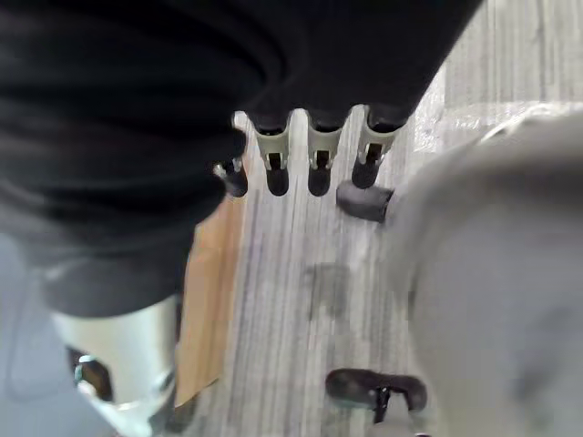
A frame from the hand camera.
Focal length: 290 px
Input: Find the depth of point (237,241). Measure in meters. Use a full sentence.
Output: The camera depth at point (237,241) is 0.582 meters.
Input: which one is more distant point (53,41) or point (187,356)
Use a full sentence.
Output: Looking at point (53,41) and point (187,356), the one further back is point (187,356).
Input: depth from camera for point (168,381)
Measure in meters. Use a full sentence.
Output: In camera coordinates, point (168,381) has a depth of 0.117 meters.
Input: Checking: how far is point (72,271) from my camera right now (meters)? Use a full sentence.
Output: The camera sees point (72,271) at a depth of 0.068 meters.
